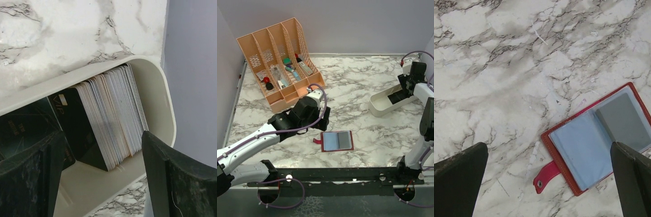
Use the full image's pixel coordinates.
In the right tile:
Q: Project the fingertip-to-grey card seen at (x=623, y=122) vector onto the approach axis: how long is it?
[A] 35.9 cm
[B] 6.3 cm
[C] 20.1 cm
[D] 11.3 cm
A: [D] 11.3 cm
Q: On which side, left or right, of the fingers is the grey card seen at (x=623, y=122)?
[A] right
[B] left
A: [A] right
